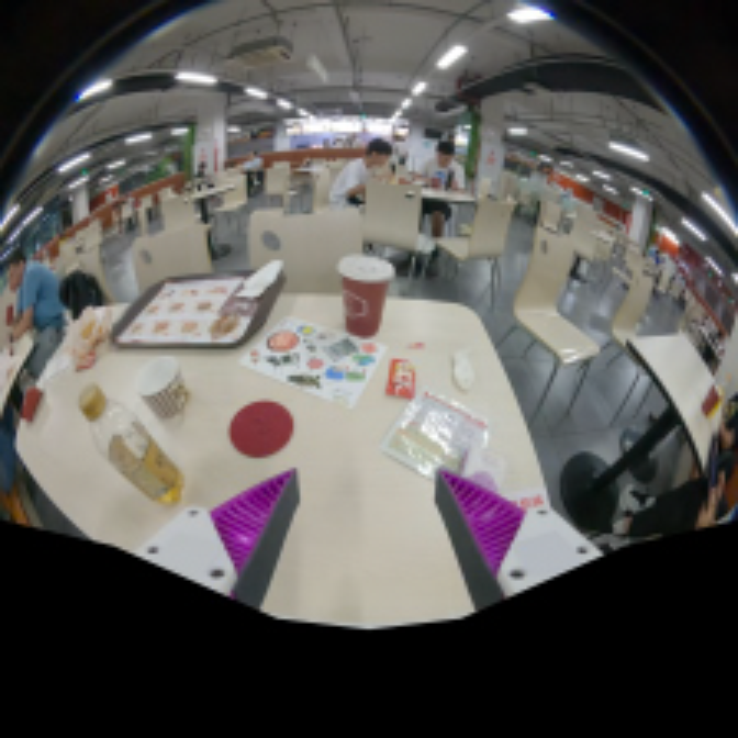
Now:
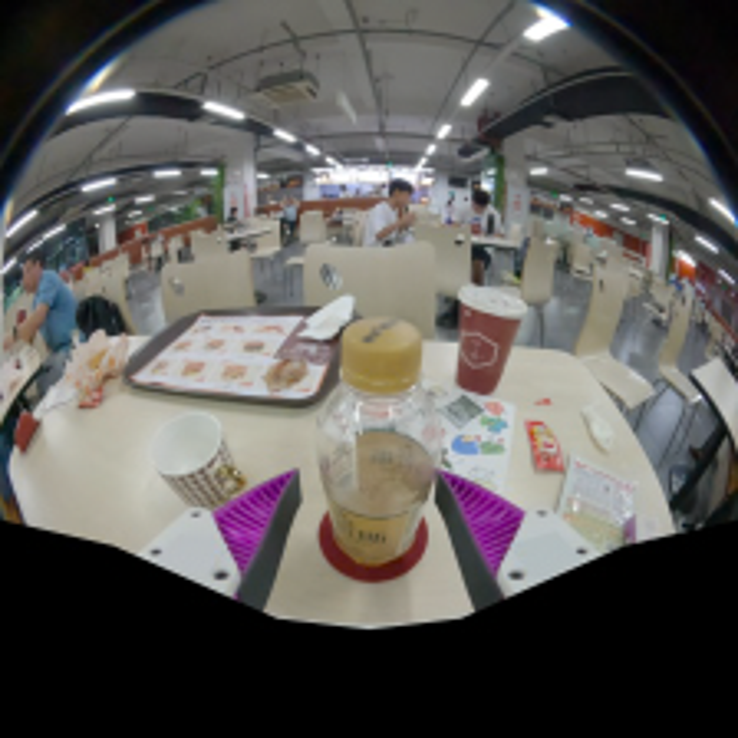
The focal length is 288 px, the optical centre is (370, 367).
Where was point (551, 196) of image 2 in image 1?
[530, 154]
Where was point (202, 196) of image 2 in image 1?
[172, 153]
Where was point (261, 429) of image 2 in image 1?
[204, 365]
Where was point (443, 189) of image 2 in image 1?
[417, 140]
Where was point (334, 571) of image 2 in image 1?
[232, 450]
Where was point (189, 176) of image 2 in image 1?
[160, 137]
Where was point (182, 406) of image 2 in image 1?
[154, 355]
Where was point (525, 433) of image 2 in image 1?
[388, 367]
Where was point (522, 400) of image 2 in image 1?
[396, 342]
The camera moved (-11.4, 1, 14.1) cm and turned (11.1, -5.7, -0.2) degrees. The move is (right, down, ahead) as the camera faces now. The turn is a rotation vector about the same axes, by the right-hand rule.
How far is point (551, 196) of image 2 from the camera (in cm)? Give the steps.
In image 1: (530, 154)
Lens distortion: too large to triangulate
Depth by eye ≈ 501.4 cm
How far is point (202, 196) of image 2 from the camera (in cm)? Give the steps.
In image 1: (172, 153)
Lens distortion: too large to triangulate
Depth by eye ≈ 502.0 cm
